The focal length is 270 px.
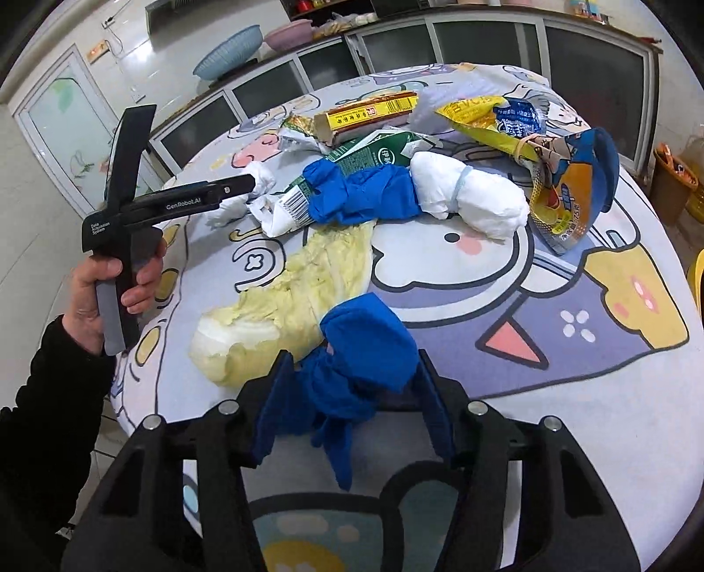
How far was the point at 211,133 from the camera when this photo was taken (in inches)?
47.23

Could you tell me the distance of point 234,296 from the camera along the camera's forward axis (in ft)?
0.633

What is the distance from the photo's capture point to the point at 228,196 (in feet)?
0.690

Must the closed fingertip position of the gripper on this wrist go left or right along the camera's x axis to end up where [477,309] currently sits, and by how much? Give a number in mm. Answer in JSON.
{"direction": "right", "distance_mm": 63}

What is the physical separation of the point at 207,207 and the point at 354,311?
152mm

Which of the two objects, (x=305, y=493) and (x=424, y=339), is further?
(x=424, y=339)

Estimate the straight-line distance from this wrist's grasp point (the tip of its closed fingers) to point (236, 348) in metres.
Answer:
0.063

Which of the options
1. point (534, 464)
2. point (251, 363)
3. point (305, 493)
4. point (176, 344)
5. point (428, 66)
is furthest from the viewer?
point (428, 66)

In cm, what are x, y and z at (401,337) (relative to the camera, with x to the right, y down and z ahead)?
(1.9, 2.0, 10.5)

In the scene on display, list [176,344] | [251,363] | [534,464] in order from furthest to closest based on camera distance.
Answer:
1. [176,344]
2. [251,363]
3. [534,464]

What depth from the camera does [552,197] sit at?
0.137 metres

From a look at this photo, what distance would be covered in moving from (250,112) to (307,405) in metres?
1.660

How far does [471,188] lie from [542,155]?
2.71 inches

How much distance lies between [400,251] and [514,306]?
0.079 m

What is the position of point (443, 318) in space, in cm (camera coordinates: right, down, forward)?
(4.7, 1.7, 13.2)

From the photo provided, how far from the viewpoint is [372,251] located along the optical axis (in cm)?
17.8

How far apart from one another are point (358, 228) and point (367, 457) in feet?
0.455

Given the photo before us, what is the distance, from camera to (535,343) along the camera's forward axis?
10.5 cm

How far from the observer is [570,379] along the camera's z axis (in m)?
0.087

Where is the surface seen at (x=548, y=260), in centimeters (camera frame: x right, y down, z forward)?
(11.6, -1.5, 12.9)

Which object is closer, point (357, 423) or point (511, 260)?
point (357, 423)

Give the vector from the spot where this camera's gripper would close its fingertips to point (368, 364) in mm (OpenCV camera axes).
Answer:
(5, -6, -28)

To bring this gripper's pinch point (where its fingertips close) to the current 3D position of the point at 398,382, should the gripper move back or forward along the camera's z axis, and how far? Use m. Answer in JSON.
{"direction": "back", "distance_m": 0.032}

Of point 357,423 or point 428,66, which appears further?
point 428,66

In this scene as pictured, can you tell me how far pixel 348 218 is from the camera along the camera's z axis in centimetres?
18.4

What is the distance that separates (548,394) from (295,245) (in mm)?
194

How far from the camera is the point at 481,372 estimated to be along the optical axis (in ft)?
0.353
